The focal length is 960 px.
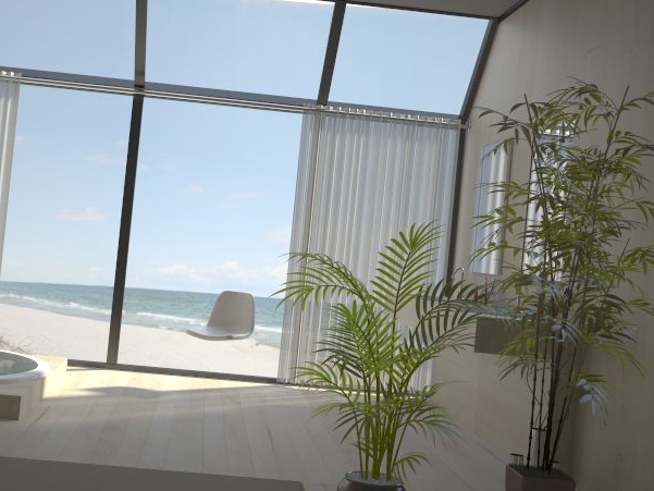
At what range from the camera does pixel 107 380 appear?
21.4ft

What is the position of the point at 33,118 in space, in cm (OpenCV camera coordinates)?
(-515, -223, 1654)

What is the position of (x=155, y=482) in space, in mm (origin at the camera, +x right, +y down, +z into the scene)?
(-747, 1029, 4162)

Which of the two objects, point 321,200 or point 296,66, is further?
point 296,66

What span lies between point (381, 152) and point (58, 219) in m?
10.8

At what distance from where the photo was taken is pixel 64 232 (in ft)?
55.1

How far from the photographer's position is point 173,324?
17298mm

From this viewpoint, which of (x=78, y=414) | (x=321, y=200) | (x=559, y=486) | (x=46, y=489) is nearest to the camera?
(x=559, y=486)

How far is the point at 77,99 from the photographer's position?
55.2 ft

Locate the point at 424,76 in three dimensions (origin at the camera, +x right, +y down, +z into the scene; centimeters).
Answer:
(175, -302, 1734)

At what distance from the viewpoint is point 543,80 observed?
18.8ft

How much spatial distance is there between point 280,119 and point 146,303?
4120 millimetres

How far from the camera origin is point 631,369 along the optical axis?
425 cm

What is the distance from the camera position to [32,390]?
5.19 metres

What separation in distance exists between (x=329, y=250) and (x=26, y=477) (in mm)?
3497

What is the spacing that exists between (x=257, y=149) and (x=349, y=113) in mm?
10399

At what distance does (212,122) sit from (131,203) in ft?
34.4

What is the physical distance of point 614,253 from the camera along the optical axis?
4535 mm

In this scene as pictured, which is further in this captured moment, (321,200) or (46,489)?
(321,200)

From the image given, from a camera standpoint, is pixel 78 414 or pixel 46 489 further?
pixel 78 414

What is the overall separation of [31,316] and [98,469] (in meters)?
13.2

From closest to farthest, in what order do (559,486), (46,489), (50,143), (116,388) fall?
(559,486)
(46,489)
(116,388)
(50,143)

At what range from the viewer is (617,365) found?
4.39m
